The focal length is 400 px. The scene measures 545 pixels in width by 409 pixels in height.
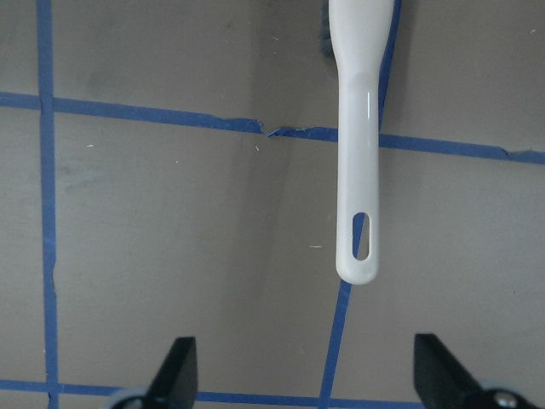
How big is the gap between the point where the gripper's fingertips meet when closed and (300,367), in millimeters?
207

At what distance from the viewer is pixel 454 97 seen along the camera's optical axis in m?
0.291

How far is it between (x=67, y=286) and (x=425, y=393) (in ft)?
0.929

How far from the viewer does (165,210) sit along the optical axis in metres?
0.304

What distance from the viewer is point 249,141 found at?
29.3 centimetres

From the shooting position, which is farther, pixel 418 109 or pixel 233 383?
pixel 233 383

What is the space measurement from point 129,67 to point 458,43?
23.3cm

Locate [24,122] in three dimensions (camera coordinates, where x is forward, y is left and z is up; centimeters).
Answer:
(28.2, 17.8, 6.0)

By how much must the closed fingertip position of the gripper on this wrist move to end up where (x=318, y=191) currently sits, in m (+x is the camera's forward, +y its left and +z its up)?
(0.146, -0.022, 0.069)

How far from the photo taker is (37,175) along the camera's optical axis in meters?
0.292

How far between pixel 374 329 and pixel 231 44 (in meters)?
0.257

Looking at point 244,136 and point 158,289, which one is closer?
point 244,136

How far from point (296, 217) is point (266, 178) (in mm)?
39

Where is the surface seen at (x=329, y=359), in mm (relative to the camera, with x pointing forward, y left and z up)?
(348, -49, -135)

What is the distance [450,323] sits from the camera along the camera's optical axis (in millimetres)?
344

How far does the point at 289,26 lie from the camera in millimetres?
274

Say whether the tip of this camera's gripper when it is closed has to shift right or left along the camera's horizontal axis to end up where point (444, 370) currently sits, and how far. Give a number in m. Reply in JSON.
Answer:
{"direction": "right", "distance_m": 0.040}

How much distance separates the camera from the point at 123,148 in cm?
29.0

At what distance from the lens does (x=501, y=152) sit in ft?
0.999

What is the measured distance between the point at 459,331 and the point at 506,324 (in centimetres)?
4.2

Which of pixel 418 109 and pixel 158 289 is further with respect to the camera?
pixel 158 289

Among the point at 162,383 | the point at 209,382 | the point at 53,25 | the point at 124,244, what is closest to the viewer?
the point at 162,383

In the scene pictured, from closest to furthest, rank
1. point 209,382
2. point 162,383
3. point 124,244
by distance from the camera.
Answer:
1. point 162,383
2. point 124,244
3. point 209,382

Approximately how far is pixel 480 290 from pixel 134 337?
29.6 cm

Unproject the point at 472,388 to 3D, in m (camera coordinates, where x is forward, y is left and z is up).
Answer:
(0.111, -0.056, -0.051)

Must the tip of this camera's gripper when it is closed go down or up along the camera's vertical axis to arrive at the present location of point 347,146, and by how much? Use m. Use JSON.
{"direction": "up", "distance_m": 0.092}

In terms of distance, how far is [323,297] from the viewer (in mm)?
331
